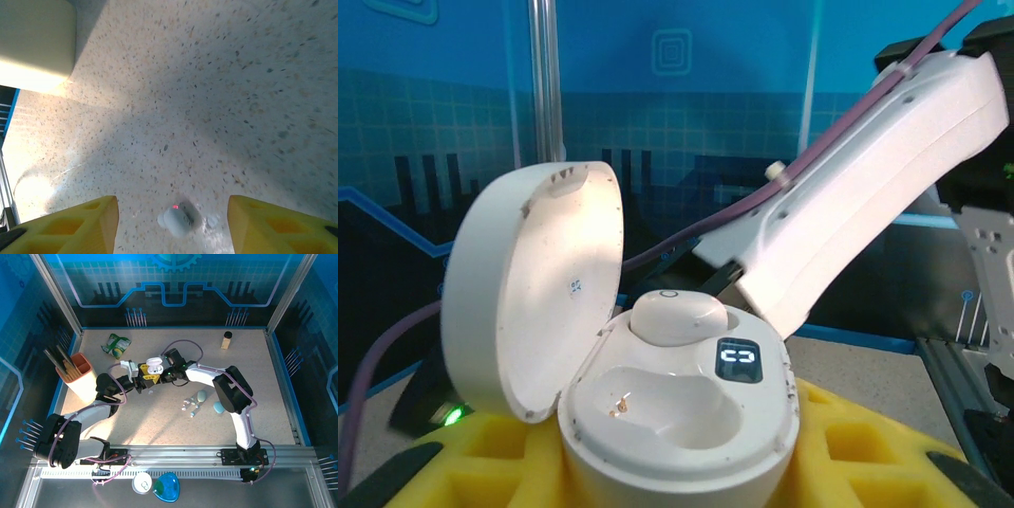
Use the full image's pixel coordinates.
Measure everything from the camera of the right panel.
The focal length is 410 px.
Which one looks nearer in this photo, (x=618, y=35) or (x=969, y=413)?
(x=969, y=413)

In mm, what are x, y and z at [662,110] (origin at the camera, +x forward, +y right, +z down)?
(768, -25, -266)

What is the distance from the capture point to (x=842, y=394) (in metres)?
0.55

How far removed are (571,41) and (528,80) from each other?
11.3 cm

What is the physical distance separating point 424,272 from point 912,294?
79.7 cm

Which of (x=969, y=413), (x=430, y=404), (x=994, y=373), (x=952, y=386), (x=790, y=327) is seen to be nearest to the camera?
(x=430, y=404)

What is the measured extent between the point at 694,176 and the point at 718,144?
7.4 cm

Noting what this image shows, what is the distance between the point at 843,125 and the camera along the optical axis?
229 millimetres

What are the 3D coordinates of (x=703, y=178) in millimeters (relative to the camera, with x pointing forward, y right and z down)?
(776, 51, -139)

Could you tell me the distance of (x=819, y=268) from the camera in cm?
20.6

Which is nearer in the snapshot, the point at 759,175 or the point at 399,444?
the point at 399,444

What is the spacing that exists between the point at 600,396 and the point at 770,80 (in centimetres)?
72.5

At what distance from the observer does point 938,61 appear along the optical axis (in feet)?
0.74

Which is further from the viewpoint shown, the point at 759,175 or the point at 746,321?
the point at 759,175

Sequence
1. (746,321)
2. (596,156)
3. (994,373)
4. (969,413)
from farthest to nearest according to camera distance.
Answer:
(596,156) > (969,413) > (994,373) > (746,321)

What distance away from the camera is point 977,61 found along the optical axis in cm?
20.5

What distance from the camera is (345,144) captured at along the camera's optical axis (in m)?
0.51

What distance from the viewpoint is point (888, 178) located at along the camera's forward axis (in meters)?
0.21

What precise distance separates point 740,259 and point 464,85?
0.65m

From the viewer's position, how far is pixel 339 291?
516 mm

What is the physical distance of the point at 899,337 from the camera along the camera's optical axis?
0.73 meters

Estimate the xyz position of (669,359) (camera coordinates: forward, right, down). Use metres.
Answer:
(0.074, -0.001, 0.019)

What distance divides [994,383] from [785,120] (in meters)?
0.49
